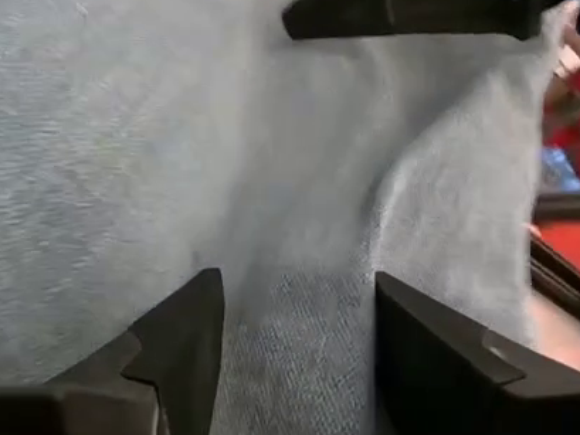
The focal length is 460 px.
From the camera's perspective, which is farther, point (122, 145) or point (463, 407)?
point (122, 145)

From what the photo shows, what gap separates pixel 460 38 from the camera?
171 mm

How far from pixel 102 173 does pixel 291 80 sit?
0.282ft

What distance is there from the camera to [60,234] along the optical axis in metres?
0.105

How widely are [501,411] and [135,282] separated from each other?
0.082 metres

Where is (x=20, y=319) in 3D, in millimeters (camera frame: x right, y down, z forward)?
(-58, 22, 94)

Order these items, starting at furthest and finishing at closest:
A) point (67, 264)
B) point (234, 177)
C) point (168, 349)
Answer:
point (234, 177), point (67, 264), point (168, 349)

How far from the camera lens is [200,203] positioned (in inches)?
5.21

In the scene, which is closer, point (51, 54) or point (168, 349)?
point (168, 349)

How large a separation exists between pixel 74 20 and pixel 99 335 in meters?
0.099

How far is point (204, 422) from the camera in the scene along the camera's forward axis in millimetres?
85

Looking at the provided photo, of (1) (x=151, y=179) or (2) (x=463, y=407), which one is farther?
(1) (x=151, y=179)

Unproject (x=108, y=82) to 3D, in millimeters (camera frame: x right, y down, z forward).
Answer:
(-55, -41, 134)

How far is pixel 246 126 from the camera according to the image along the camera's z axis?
0.518 ft

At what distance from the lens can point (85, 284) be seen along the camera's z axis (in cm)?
10.4

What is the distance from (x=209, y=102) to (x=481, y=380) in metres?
0.122

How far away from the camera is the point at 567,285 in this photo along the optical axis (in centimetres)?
51.3

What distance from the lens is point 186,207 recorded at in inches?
5.07

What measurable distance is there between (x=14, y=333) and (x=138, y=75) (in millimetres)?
87

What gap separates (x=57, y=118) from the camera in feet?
0.392

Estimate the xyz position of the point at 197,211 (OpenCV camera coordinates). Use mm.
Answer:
(-27, -2, 131)

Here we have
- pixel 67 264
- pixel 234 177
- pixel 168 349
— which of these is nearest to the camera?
pixel 168 349
